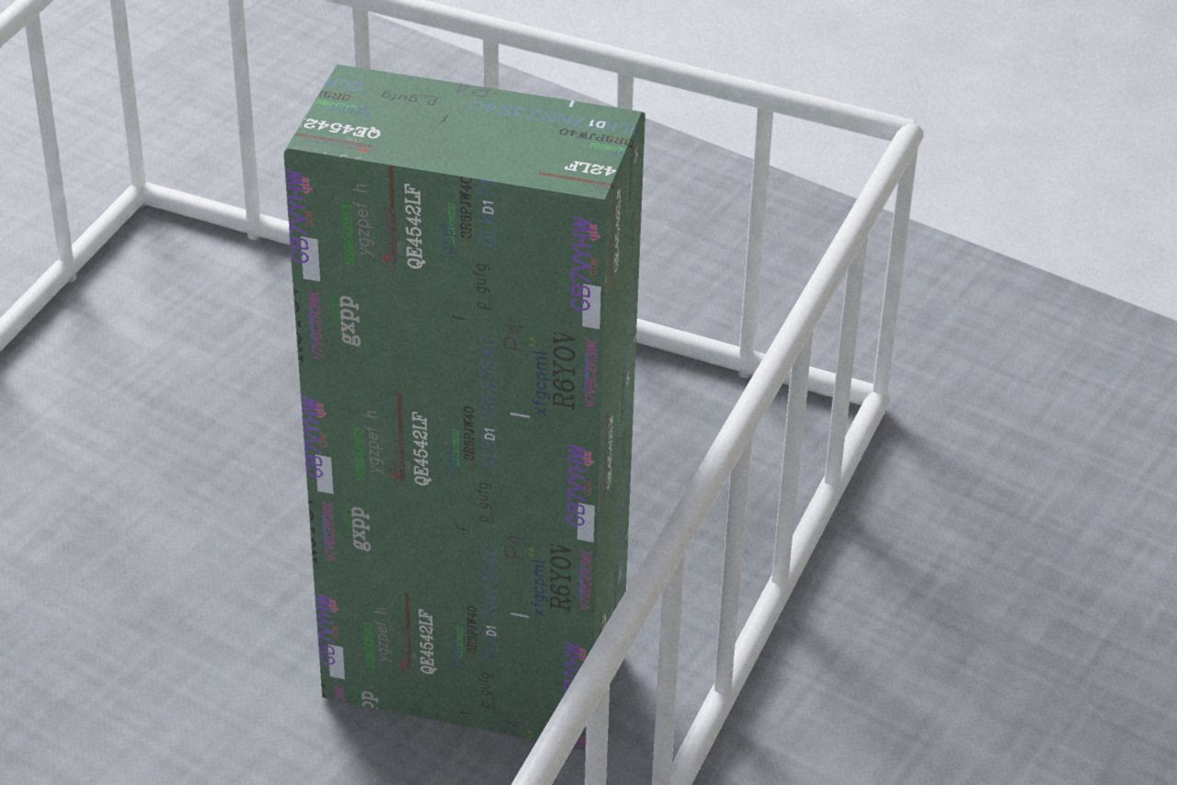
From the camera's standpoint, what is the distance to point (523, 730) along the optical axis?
706 mm

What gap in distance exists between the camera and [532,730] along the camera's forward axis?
2.313 ft

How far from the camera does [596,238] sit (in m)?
0.590

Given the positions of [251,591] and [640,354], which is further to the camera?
[640,354]

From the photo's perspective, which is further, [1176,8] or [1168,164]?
[1176,8]

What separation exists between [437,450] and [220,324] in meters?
0.222

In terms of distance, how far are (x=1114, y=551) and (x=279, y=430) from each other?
0.265 meters

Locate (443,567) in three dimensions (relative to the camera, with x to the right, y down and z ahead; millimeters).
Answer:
(-39, 47, 673)

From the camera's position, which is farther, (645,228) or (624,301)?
(645,228)

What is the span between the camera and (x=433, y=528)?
66.4 cm

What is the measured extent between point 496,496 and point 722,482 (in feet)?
0.202

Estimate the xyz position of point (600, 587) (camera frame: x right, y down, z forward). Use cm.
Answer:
(0.3, 5.2, 67.2)

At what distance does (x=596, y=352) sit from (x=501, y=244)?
37 mm

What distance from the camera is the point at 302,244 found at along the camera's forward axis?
0.614m

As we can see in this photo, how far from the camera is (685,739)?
2.297 ft

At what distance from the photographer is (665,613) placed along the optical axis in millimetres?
629

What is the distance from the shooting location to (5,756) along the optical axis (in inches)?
27.56

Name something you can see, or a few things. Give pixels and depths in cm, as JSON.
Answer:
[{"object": "box", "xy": [464, 388], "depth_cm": 63.0}]
